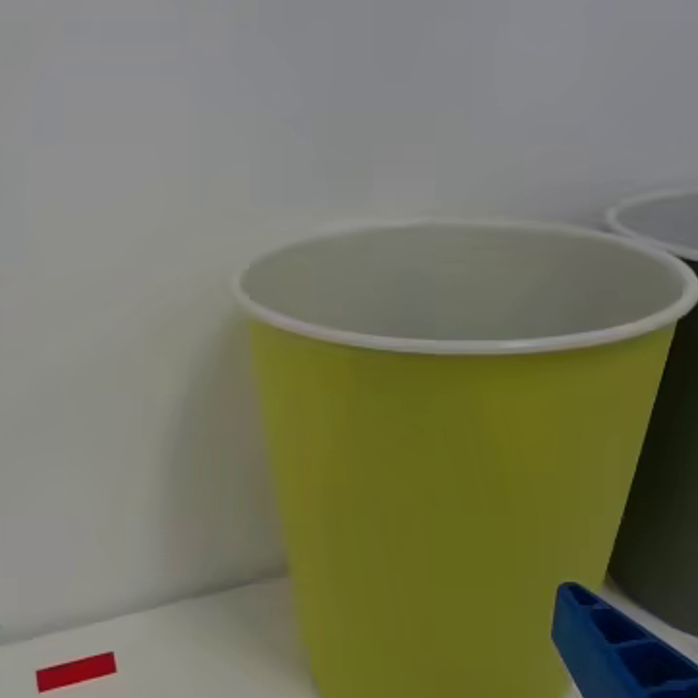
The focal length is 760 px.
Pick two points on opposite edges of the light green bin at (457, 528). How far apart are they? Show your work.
Physical size ~ 17.7 cm
Edge pixels: (262, 408), (618, 527)
Apparent size = sqrt((618 - 262)**2 + (527 - 408)**2) = 375 px
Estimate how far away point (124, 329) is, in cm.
42.4
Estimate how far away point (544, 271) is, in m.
0.431
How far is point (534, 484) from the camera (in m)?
0.305
